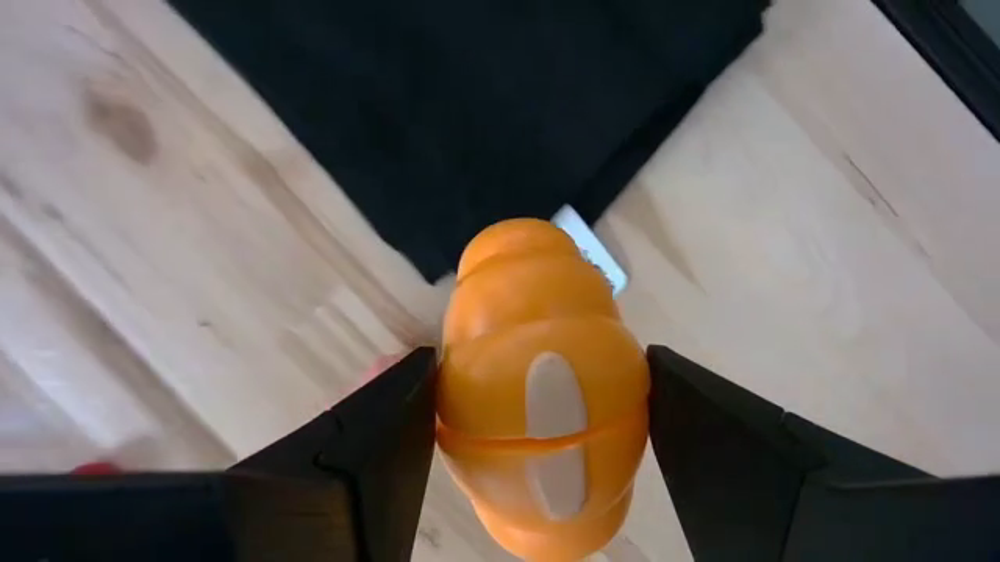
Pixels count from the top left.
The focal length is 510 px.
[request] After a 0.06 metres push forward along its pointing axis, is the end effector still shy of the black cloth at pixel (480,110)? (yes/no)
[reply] Yes
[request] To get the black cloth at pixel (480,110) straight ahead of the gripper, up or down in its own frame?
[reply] Up
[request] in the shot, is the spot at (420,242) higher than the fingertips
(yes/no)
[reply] Yes
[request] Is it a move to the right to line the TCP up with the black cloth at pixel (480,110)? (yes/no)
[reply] No
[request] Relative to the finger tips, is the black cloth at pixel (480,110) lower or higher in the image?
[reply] Higher
